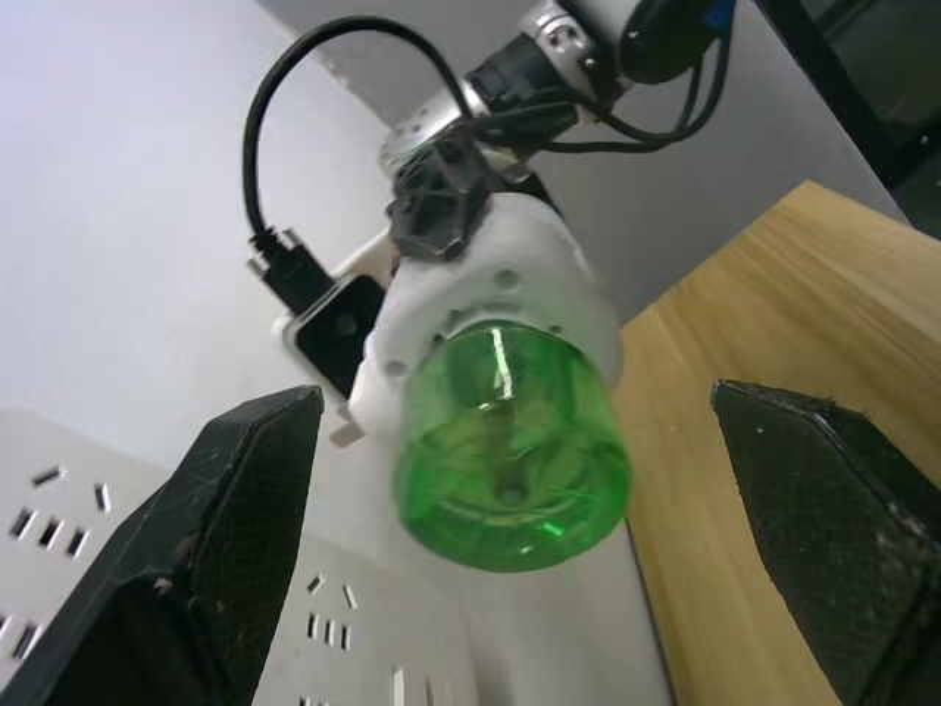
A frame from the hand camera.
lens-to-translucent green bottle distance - 4.3 inches
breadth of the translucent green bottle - 1.7 inches
